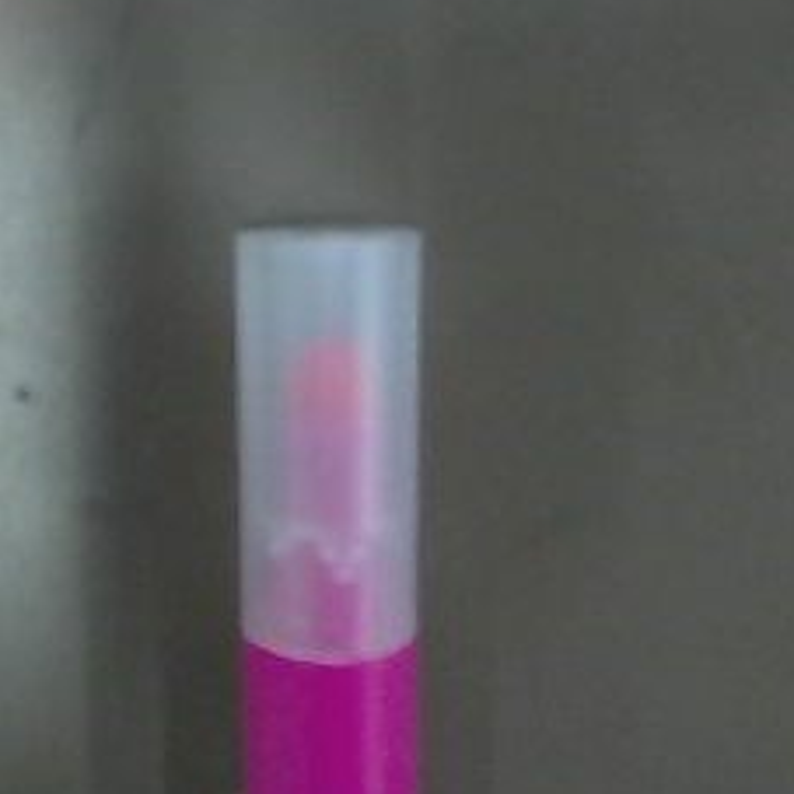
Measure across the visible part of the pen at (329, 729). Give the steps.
Real size ≈ 1.4 cm
Edges: (246, 729), (414, 729)
Size in the image = 414 − 246 = 168 px
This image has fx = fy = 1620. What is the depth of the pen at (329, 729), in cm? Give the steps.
Depth = focal length × real size ÷ size in the image = 1620 × 1.4 ÷ 168 = 13.5 cm
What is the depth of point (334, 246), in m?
0.135
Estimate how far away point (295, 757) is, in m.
0.136
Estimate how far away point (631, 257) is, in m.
0.144
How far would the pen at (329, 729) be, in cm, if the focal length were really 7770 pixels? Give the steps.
Depth = focal length × real size ÷ size in the image = 7770 × 1.4 ÷ 168 = 64.8 cm
